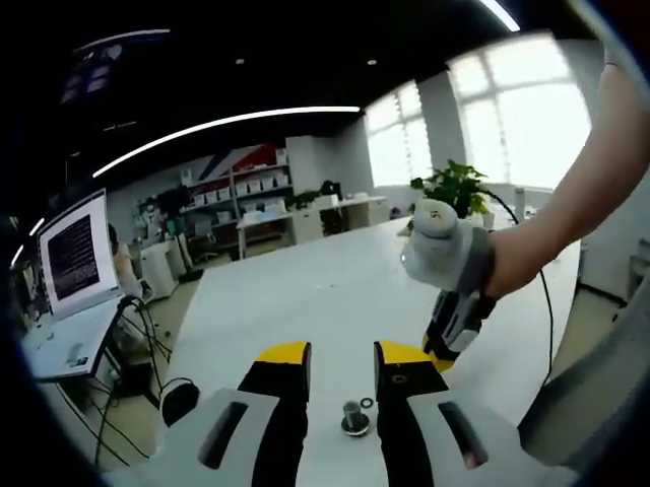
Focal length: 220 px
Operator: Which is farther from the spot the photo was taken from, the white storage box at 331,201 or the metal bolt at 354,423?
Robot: white storage box
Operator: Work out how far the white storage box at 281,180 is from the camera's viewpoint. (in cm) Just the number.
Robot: 519.7
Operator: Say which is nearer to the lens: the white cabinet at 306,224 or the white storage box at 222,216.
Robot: white cabinet
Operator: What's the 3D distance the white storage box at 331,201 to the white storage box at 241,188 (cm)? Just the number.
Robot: 291.8
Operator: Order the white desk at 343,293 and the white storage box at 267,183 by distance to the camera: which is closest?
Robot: white desk
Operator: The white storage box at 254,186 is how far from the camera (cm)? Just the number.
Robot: 491.9
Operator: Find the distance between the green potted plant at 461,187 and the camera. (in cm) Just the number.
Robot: 89.6
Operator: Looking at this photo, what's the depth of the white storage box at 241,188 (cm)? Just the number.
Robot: 481.2
